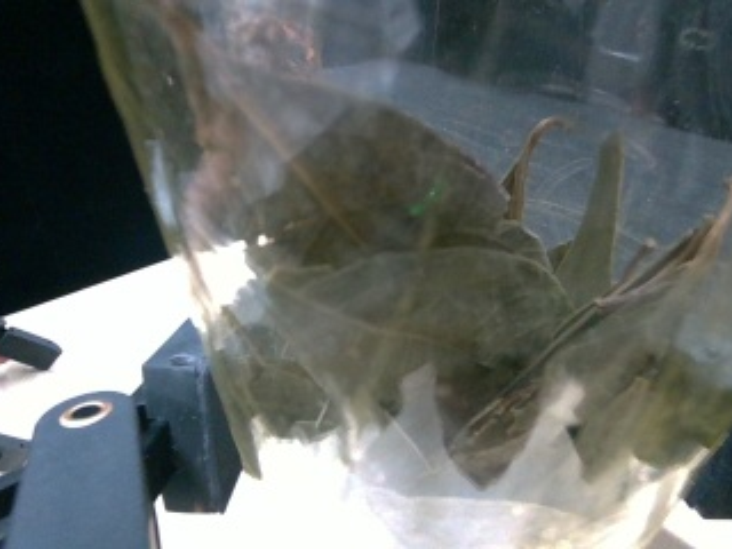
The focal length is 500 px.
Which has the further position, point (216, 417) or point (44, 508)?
point (216, 417)

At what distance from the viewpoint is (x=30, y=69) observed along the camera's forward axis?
38.80 inches

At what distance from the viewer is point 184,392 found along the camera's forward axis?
72 mm

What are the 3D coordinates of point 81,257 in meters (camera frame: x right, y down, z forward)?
(-0.663, -0.040, 1.198)

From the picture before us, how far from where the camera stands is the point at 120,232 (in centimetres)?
123.0

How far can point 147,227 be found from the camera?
127.1cm

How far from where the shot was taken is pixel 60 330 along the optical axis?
17.71 inches

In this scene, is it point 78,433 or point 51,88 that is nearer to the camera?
point 78,433

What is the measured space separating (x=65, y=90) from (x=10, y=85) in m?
0.09

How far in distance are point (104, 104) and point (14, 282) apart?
439 millimetres

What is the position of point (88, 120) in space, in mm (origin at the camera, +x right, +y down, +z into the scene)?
(-586, -327, 1083)

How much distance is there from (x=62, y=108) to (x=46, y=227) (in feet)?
0.85

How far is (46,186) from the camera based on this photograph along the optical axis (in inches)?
42.62

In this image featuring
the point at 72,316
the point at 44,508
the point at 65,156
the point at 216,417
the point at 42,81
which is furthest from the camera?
the point at 65,156

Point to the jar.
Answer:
(458, 284)

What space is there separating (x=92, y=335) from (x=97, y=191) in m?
0.83

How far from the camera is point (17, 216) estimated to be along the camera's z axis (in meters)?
1.07

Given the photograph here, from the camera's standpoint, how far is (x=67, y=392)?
391 mm
